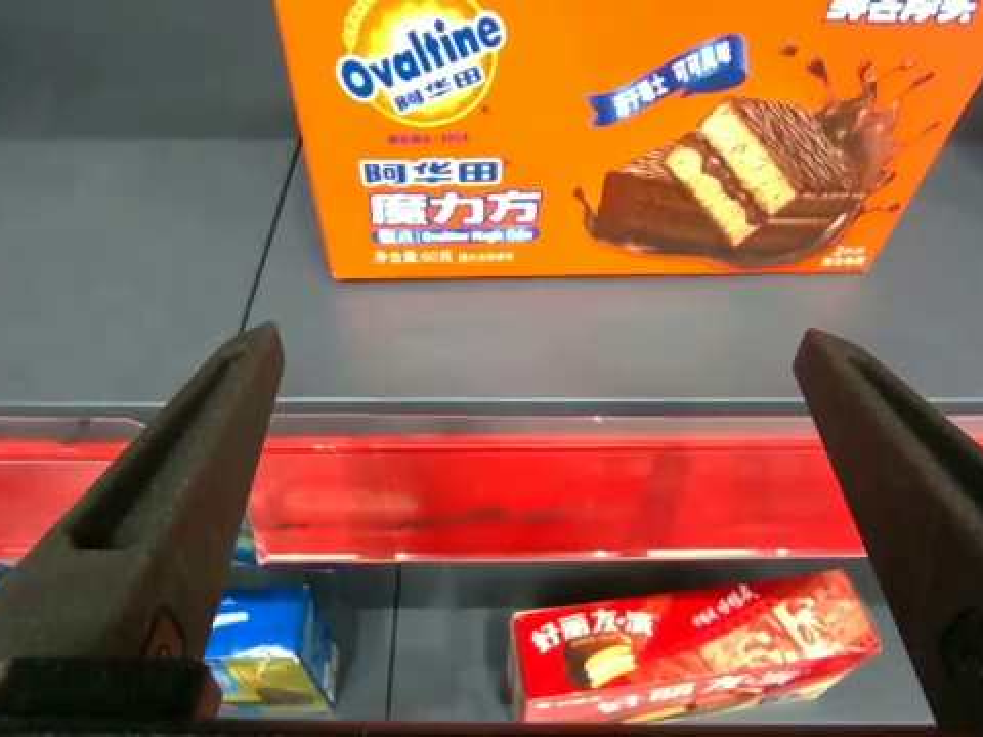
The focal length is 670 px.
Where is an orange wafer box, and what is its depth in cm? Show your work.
Pixel: (633, 136)
Edges: (304, 140), (945, 140)
Size in the image = 945 - 304 = 641 px
Actual size ≈ 18.0 cm
Depth = focal length × actual size / size in the image = 670 × 18.0 / 641 = 18.8 cm
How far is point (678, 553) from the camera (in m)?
0.20
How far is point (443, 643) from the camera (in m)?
0.56
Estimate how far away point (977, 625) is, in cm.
7.7
